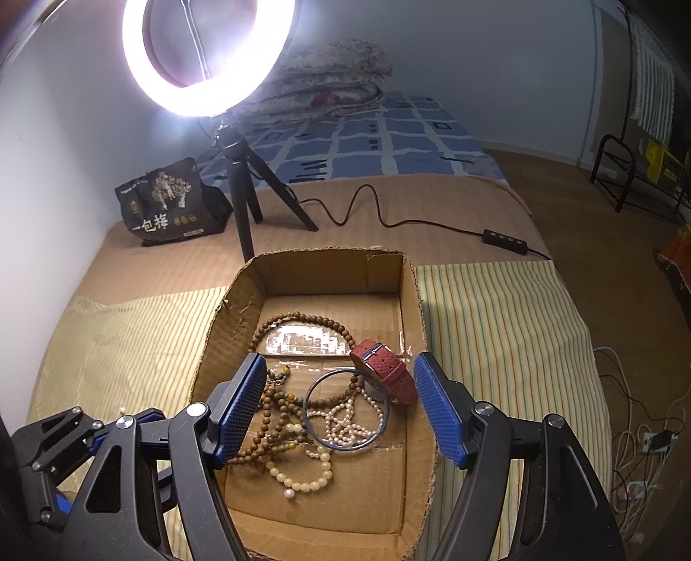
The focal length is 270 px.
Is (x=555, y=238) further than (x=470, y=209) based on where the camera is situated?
Yes

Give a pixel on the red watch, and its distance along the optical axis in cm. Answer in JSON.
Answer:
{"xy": [384, 367], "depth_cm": 17.6}

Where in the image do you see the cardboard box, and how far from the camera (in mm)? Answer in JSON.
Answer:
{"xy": [412, 313], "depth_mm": 222}

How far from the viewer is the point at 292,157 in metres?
0.640

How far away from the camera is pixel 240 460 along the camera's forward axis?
0.169 meters

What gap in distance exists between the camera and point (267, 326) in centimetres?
26.5

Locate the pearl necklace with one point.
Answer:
(345,425)

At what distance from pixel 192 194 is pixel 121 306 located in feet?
0.755

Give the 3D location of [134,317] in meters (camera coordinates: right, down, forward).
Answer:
(-0.322, 0.048, 0.325)

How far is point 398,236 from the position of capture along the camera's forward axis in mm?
353

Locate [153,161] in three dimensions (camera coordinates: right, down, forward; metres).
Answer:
(-0.624, -0.419, 0.656)

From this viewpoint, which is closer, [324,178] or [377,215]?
[377,215]

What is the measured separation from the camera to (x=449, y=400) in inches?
3.06

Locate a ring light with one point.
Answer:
[207,56]

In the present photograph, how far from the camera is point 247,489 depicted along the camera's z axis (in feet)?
0.551

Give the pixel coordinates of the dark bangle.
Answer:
[308,414]

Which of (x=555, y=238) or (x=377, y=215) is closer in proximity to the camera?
(x=377, y=215)

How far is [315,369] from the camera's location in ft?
0.785

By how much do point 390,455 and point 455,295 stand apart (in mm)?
178

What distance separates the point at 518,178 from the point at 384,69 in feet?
2.760

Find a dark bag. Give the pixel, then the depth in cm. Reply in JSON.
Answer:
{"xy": [166, 203], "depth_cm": 38.6}

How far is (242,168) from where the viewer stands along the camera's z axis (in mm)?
287

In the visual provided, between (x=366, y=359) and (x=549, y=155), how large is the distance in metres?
1.898
